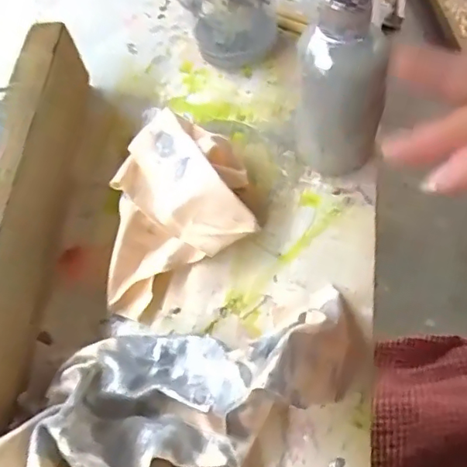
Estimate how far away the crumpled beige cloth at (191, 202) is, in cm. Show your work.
Endpoints: (151, 117), (151, 304)
Actual size ≈ 8.4 cm
Size in the image = 304 - 117 = 187 px
Focal length ≈ 540 px
Depth = focal length × actual size / size in the image = 540 × 8.4 / 187 = 24.3 cm
